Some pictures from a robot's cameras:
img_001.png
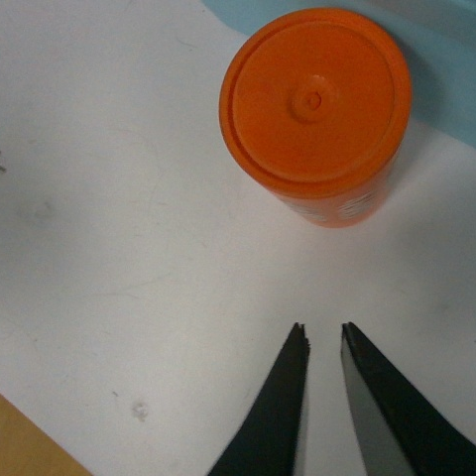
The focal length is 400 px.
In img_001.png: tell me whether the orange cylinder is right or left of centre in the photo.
right
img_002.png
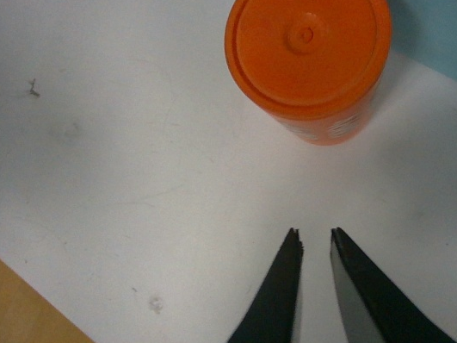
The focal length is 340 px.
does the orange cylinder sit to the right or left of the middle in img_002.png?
right
